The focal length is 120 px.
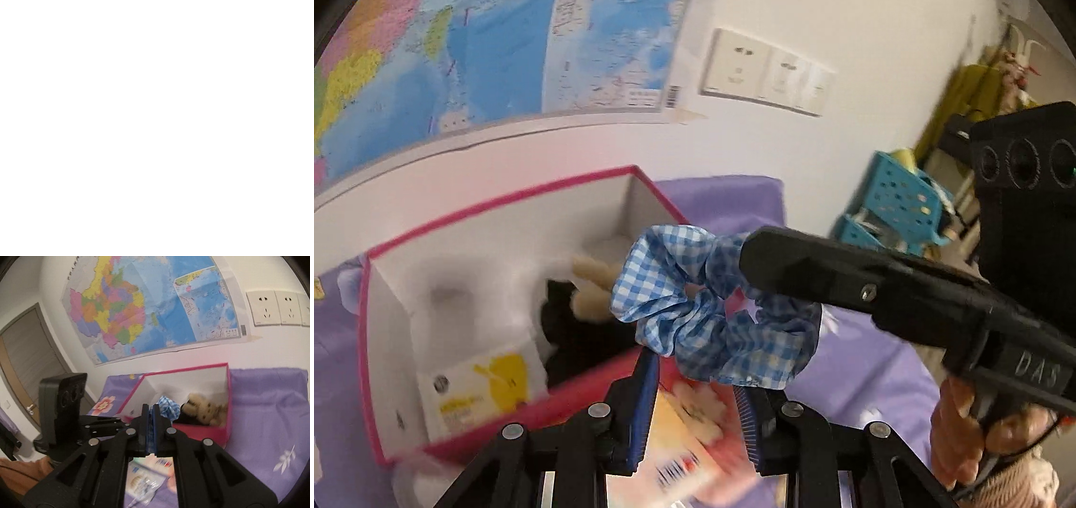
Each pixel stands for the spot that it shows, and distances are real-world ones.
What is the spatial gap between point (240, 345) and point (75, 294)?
2.578ft

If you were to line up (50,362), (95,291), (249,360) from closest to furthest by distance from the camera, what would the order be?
(249,360) → (95,291) → (50,362)

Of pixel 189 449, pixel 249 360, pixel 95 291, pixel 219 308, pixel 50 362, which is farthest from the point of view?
pixel 50 362

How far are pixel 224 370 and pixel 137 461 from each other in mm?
291

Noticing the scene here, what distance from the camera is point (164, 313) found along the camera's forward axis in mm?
307

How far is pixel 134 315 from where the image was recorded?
0.363 m

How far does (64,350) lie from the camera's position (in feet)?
3.840

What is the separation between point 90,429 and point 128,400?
0.219 m

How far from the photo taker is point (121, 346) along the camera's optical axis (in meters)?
0.511

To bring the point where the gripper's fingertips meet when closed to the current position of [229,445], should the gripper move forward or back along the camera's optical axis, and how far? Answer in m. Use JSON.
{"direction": "forward", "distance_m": 0.052}

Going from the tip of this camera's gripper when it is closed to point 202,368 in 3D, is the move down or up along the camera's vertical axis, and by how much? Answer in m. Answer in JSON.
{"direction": "up", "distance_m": 0.062}

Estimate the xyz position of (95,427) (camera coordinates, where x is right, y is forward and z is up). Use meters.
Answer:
(-0.072, 0.132, -0.062)

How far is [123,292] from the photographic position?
321 millimetres

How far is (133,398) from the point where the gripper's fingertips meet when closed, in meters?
0.242

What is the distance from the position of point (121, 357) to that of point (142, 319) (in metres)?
0.245

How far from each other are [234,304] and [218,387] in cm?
22.6

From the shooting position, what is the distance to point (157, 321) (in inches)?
13.28

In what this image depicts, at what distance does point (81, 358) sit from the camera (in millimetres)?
916

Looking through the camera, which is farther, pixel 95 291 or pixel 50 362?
pixel 50 362

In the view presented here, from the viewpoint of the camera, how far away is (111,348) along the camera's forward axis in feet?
1.857

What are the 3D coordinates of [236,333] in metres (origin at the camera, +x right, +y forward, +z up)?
(0.215, 0.225, 0.114)

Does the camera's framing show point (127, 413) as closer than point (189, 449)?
No

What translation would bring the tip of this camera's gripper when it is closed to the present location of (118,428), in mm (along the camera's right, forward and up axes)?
(-43, 10, -27)

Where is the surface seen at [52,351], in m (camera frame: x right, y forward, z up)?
(-1.212, 1.082, 0.336)

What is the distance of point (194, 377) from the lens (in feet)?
1.037

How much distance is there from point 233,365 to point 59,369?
163.0 centimetres

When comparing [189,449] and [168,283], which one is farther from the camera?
[168,283]
